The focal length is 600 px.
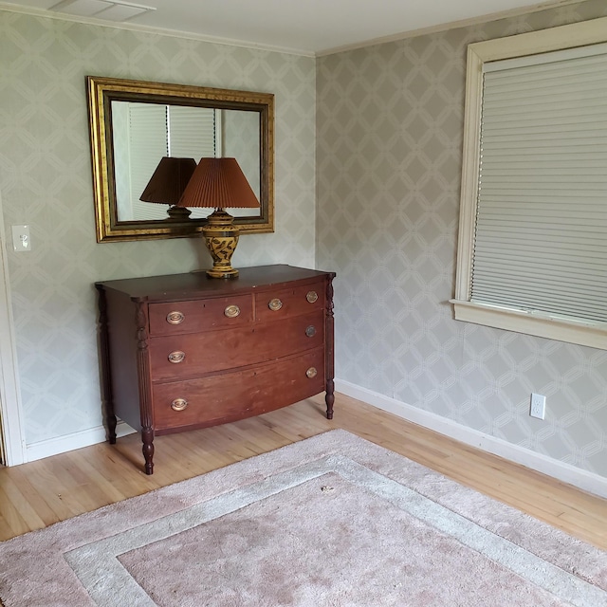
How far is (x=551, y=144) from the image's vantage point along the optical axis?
9.09 feet

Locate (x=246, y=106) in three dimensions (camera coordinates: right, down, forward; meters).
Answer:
(-0.35, -1.20, 3.62)

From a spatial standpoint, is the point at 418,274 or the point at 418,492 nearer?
the point at 418,492

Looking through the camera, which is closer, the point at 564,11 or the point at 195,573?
the point at 195,573

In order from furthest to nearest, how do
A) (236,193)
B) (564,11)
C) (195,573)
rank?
(236,193) → (564,11) → (195,573)

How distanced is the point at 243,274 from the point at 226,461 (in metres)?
1.06

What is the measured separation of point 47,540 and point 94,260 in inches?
56.2

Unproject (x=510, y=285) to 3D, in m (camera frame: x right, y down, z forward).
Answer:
(1.05, -0.09, 3.04)

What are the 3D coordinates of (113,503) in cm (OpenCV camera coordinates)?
(-86, 90, 270)

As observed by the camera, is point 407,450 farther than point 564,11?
Yes

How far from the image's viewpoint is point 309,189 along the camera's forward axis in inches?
160

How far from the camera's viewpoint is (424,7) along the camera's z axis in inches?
110

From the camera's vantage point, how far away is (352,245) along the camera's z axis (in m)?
3.89

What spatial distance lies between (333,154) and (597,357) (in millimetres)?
2074

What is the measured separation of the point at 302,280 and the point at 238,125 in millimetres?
1052

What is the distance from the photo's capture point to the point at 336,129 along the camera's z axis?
389cm

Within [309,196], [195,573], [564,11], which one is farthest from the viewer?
[309,196]

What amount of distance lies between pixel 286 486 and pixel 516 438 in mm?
1236

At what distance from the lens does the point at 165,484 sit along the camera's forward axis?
2.88m

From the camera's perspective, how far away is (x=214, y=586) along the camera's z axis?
2131 mm

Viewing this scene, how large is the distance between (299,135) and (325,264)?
880 mm

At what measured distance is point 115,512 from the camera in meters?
2.61

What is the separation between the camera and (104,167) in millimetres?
3125
